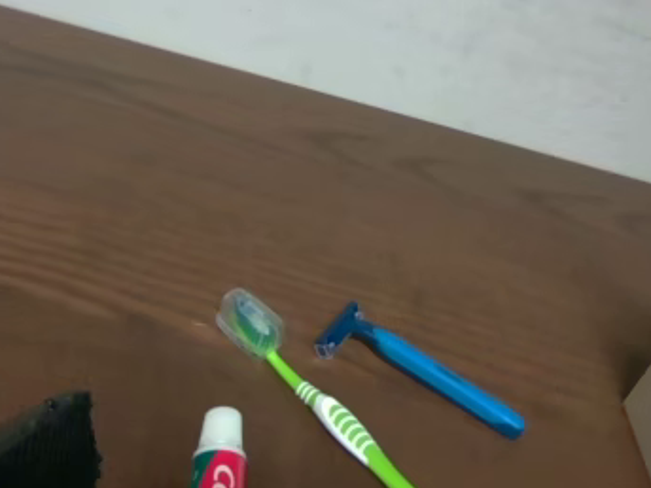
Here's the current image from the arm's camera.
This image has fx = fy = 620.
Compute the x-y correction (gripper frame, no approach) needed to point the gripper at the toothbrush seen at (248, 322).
Left 6.6 centimetres, down 12.1 centimetres.
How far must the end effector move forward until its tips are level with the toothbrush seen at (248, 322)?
About 18.5 centimetres.
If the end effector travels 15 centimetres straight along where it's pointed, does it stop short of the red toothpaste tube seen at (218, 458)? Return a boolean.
False
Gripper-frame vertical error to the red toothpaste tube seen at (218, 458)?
Down 12.3 centimetres.
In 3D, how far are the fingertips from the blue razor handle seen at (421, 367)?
About 23.5 centimetres.
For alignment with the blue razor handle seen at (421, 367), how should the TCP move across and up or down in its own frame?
Right 2.3 centimetres, down 14.8 centimetres.
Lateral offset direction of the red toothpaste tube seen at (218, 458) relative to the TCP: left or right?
Left.
